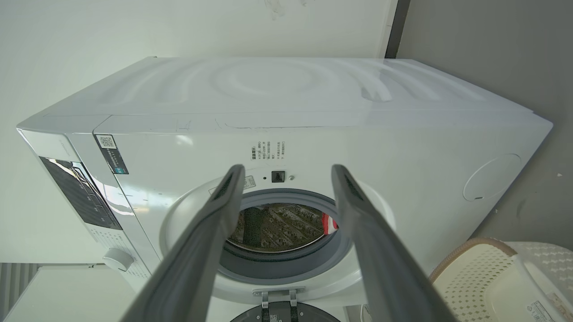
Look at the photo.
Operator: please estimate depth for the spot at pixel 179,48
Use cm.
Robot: ~78.0 centimetres
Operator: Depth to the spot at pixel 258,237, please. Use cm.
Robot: ~79.3 centimetres
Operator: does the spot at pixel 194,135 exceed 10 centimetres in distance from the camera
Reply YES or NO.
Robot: YES
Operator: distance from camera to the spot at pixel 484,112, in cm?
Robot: ~37.0 centimetres
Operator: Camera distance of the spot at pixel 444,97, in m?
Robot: ~0.431 metres
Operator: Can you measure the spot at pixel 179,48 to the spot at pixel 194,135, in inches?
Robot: ~25.9 inches
